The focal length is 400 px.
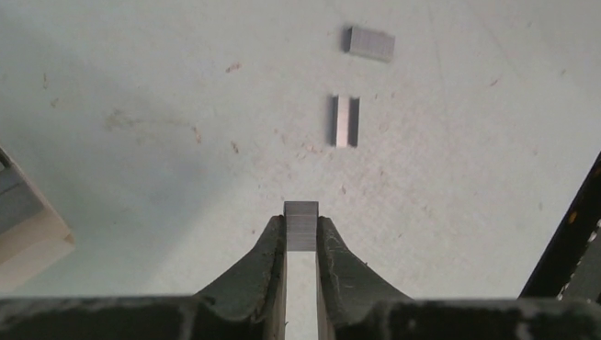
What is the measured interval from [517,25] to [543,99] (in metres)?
0.05

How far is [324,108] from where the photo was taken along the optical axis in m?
0.20

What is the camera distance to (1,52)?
0.503 feet

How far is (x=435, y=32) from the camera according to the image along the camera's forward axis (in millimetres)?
226

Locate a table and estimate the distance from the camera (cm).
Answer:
(343,120), 20.9 cm

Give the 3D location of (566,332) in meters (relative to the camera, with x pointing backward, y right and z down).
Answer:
(-0.032, 0.022, 0.013)

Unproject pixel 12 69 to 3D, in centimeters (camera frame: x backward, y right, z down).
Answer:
(-15.5, -11.2, -3.9)

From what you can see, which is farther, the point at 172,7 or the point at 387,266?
the point at 387,266

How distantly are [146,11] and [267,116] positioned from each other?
69mm

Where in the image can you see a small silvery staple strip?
(300,226)

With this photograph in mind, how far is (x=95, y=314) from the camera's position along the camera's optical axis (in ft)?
0.11

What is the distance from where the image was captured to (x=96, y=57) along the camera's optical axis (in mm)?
165

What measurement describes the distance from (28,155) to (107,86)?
0.04 m

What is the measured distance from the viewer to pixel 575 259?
0.29m

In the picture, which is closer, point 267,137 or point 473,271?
point 267,137

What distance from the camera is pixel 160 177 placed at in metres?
0.18

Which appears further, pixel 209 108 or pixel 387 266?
pixel 387 266

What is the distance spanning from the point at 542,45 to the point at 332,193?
17.9 centimetres

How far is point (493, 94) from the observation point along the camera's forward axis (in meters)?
0.25
